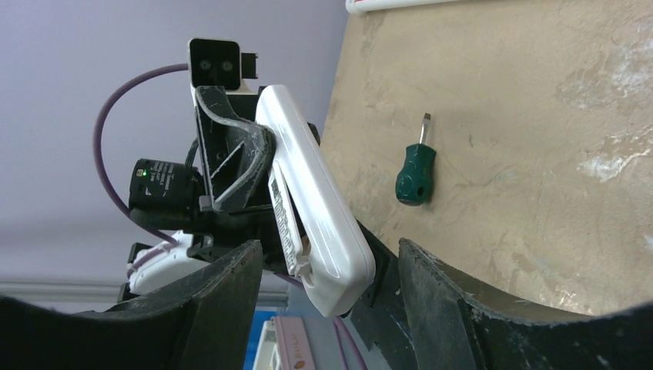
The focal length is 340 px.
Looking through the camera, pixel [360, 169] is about 0.498 meters away.
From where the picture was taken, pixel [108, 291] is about 0.641 meters away.
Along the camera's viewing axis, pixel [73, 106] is 0.570 meters out.
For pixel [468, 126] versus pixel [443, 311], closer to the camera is pixel [443, 311].
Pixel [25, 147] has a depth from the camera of 0.560 meters.
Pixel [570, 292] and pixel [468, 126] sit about 0.155 meters from each other.
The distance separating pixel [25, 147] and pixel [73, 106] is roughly 0.103 meters.
